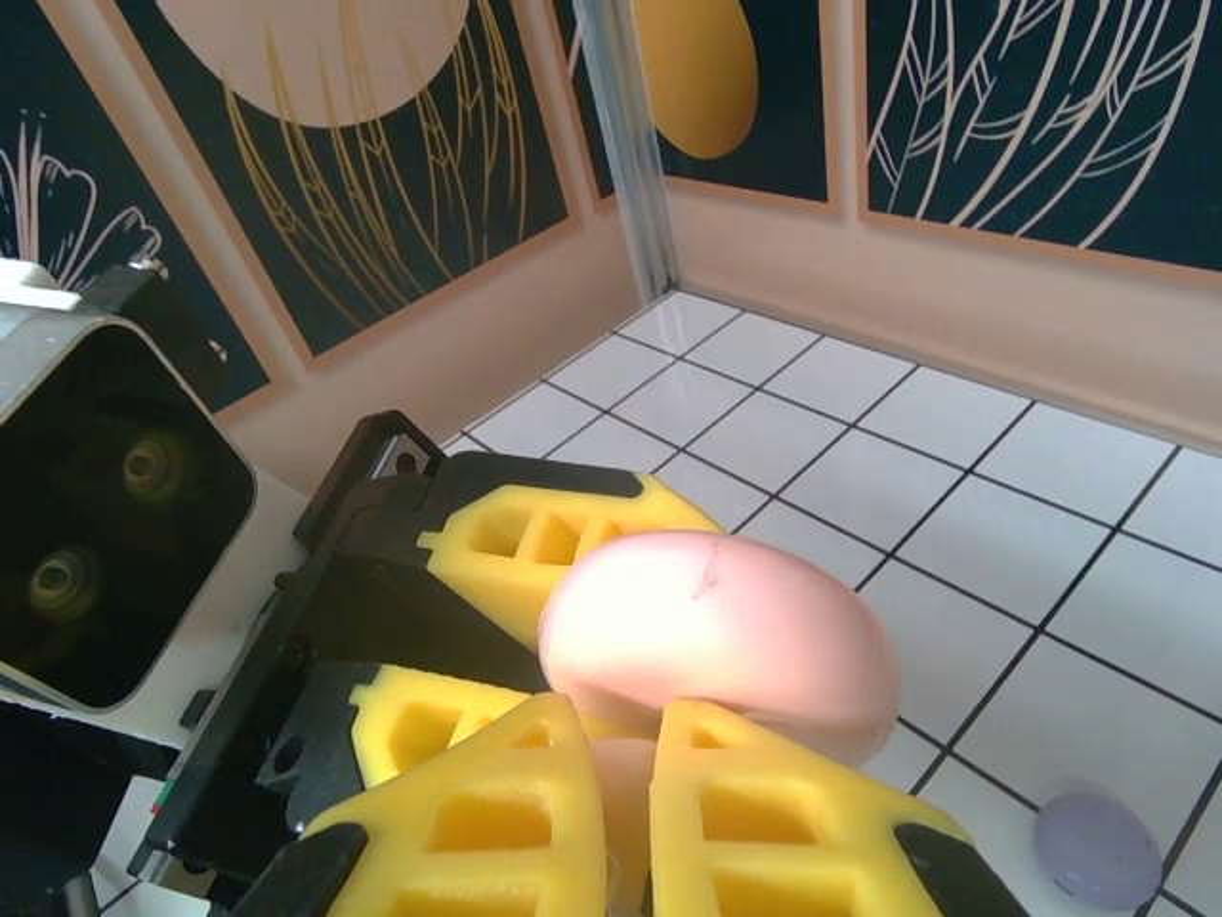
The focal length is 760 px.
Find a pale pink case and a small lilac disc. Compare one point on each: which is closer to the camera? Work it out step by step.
Pale pink case: at (724, 640), depth ≈ 8.8 cm
Small lilac disc: at (1098, 851), depth ≈ 33.6 cm
Comparison: 8.8 < 33.6
Closer to the camera: pale pink case
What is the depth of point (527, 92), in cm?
72.6
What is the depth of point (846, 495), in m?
0.559
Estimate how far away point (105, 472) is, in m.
0.095
